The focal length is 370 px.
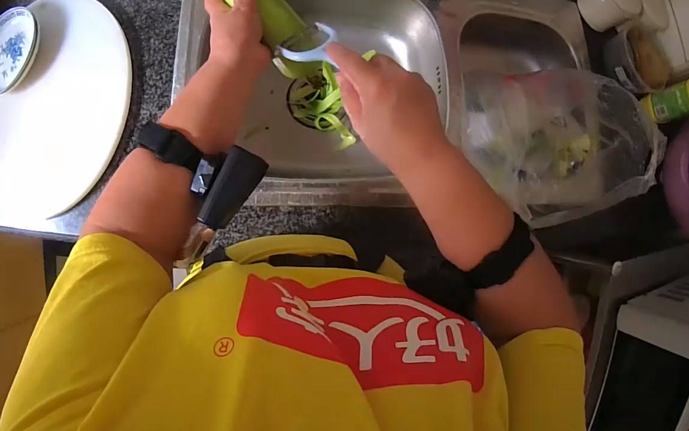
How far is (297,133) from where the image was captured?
65.7 cm

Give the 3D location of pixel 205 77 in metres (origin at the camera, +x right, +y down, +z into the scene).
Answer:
(-0.119, -0.119, 0.288)

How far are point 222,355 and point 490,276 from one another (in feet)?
0.70

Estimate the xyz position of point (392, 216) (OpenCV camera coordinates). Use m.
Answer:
(0.069, 0.001, 0.526)

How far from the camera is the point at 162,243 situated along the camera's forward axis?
0.27 metres

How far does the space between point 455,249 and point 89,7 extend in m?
0.66

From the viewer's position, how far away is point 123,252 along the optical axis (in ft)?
0.78

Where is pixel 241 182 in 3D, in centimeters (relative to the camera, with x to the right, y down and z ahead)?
(-8.4, -2.6, 29.3)

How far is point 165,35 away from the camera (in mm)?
476

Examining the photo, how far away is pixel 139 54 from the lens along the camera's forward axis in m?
0.47

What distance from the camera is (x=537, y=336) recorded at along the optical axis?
0.880 ft

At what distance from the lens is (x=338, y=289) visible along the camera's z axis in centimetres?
29.7

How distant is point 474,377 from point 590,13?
28.24 inches

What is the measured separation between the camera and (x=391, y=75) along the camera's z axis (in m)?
0.28

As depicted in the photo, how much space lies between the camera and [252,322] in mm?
210

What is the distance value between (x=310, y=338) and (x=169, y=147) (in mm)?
188
